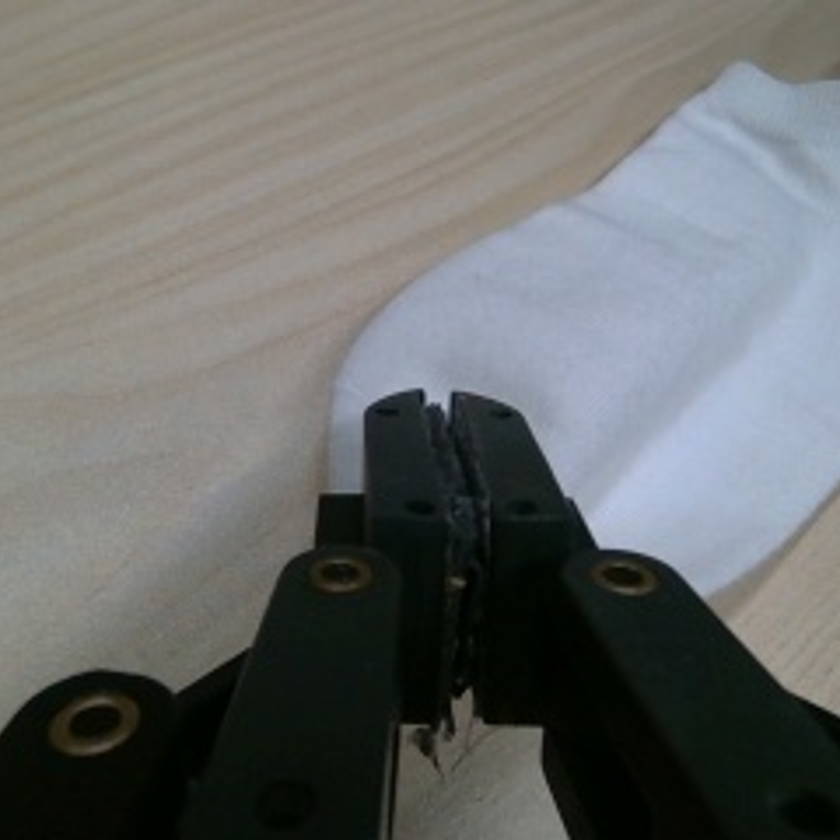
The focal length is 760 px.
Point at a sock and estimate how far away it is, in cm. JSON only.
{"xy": [715, 316], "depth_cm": 15.4}
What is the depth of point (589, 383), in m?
0.127
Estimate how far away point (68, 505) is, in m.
0.114
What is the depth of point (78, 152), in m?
0.148
